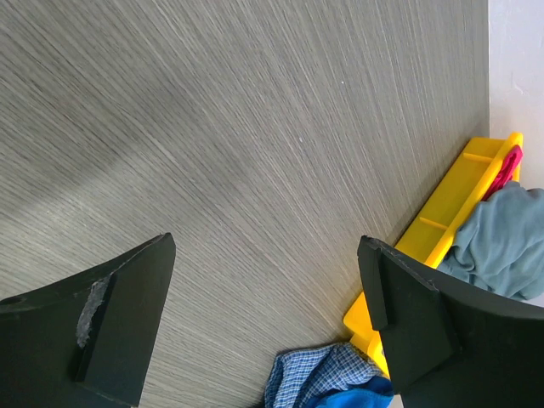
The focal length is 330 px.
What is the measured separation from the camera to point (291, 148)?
0.27 m

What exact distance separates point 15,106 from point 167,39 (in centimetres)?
8.2

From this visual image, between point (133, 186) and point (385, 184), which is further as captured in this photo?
point (385, 184)

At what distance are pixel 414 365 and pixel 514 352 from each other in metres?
0.04

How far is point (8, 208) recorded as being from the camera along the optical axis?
161 millimetres

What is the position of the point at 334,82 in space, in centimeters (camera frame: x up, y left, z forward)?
(10.2, -5.2, 27.9)

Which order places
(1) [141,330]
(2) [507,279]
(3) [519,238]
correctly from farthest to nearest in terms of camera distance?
(2) [507,279] → (3) [519,238] → (1) [141,330]

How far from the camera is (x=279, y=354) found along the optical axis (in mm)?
356

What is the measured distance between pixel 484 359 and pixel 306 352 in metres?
0.34

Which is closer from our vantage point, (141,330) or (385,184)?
(141,330)

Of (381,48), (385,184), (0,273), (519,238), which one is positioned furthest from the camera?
(519,238)

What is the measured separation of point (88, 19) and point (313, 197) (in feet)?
0.70

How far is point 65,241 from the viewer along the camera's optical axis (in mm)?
183

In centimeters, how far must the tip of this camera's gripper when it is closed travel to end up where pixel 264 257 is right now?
14.6

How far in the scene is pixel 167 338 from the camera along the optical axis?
250 millimetres

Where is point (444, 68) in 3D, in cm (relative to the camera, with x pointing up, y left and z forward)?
(16.0, -20.2, 38.9)

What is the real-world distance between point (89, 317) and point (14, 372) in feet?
0.07

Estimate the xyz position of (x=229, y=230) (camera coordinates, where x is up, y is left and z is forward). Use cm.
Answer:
(-2.1, 3.3, 25.7)

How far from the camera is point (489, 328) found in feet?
0.21

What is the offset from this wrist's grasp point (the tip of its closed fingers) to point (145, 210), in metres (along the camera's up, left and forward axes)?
(0.014, 0.077, 0.058)

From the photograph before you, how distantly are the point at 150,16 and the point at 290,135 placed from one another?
0.421 ft

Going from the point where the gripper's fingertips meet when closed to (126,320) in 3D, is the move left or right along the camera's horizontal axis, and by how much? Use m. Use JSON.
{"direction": "left", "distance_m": 0.042}

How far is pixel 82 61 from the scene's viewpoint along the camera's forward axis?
16.2 cm

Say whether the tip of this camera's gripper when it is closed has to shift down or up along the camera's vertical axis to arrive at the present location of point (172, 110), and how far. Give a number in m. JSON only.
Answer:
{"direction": "up", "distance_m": 0.073}

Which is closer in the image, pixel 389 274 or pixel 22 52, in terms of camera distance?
pixel 389 274

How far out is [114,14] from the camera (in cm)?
16.4

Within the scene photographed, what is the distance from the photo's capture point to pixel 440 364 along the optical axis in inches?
3.18
